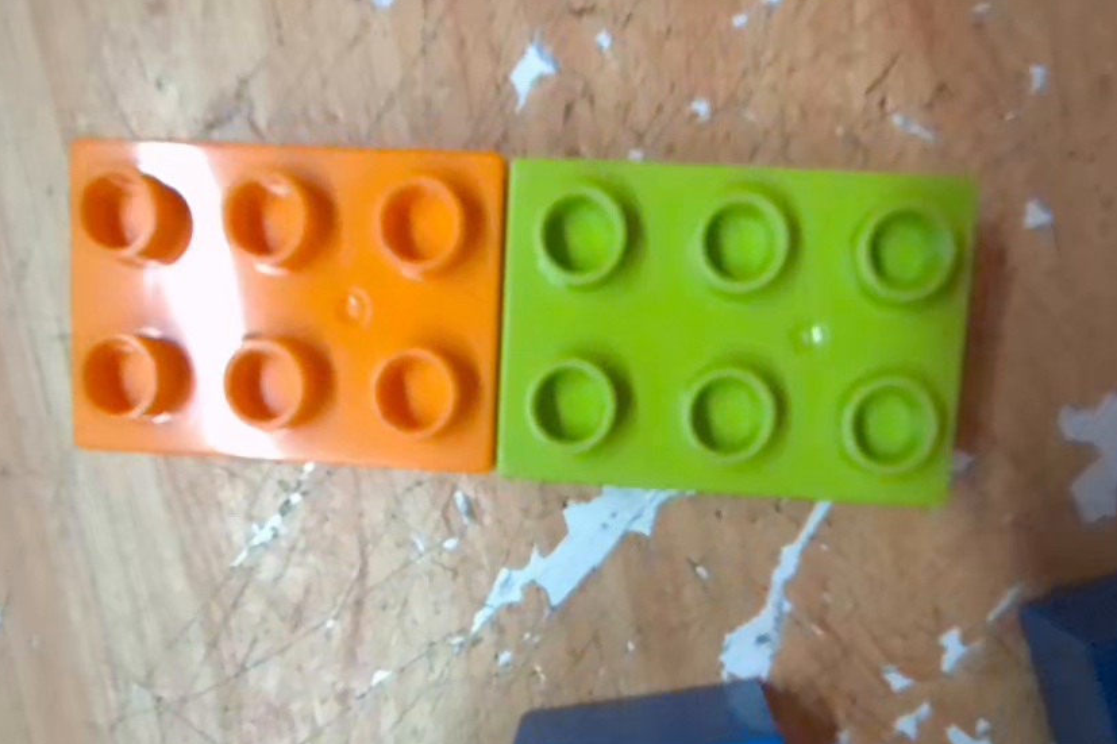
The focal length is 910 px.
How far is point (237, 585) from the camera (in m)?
0.12
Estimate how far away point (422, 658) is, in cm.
12.1
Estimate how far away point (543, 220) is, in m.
0.10
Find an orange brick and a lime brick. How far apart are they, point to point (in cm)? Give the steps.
Orange brick: pixel (282, 281), depth: about 10.5 cm
Lime brick: pixel (732, 309), depth: about 10.0 cm
Gap across the image: about 5.1 cm
Depth gap = 10.5 - 10.0 = 0.5 cm
Distance = sqrt(gap across the image^2 + depth gap^2) = sqrt(5.1^2 + 0.5^2) = 5.1 cm
